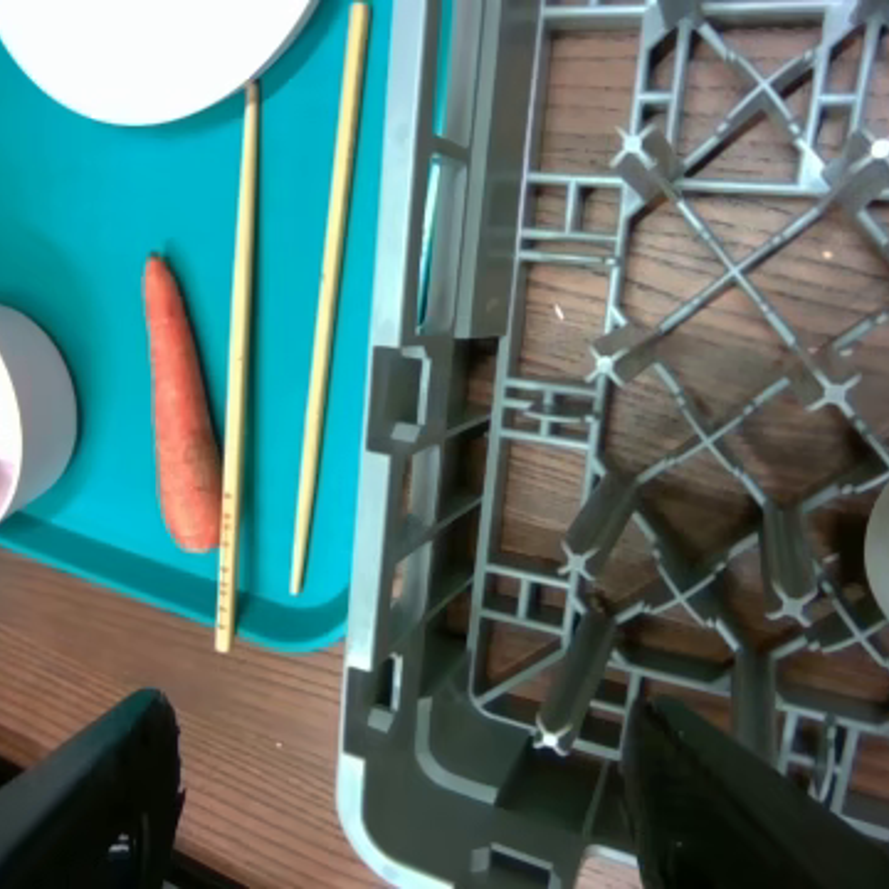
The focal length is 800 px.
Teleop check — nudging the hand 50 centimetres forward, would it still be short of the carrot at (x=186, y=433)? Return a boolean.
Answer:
False
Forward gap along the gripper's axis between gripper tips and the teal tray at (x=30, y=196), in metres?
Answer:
Roughly 0.320 metres.
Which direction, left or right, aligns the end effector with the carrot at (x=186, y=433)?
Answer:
Left!
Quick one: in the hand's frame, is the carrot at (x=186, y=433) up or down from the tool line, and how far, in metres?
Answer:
Shift 0.068 metres down.
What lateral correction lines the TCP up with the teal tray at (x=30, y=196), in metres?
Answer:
Looks like 0.178 metres left.
